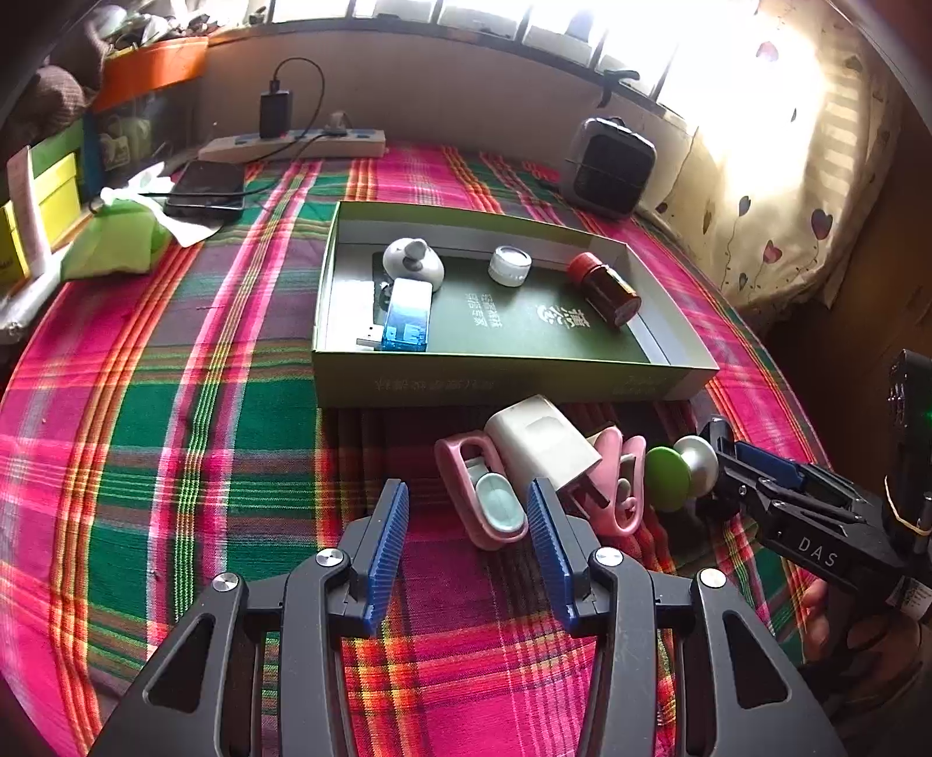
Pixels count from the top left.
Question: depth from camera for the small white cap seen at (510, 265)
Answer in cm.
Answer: 22.9 centimeters.

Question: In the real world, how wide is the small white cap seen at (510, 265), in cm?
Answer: 2.8 centimeters.

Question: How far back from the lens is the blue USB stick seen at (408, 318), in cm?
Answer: 17.4 centimeters.

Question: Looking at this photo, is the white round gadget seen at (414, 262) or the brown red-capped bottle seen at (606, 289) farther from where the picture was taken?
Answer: The brown red-capped bottle.

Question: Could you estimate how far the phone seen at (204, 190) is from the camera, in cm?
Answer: 21.7 centimeters.

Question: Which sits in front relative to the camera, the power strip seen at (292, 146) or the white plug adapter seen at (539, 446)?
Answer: The white plug adapter.

